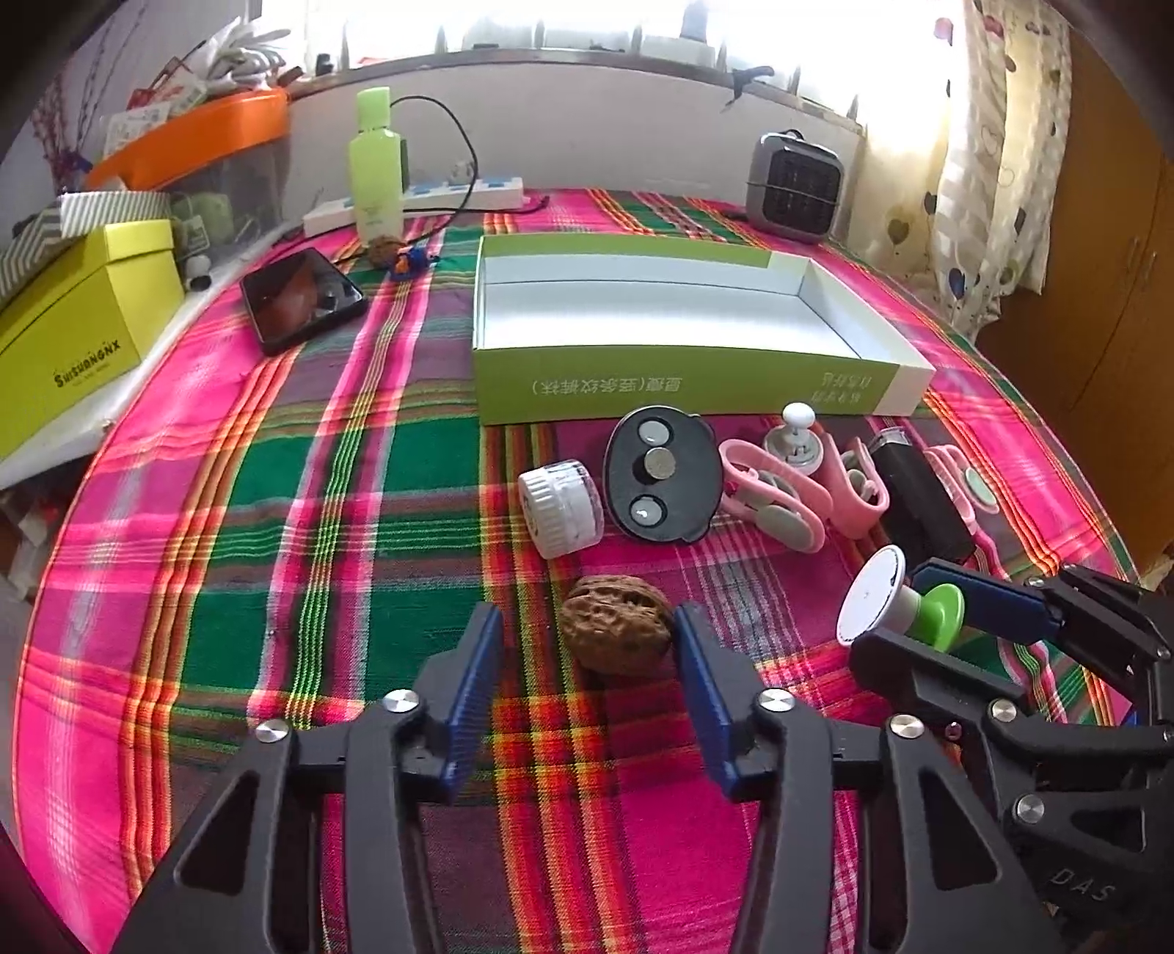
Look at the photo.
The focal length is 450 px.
In the depth comparison of the plaid cloth @ 293,514 and the walnut @ 618,632, the closer one is the walnut.
In reality, the walnut @ 618,632 is 3 cm wide.
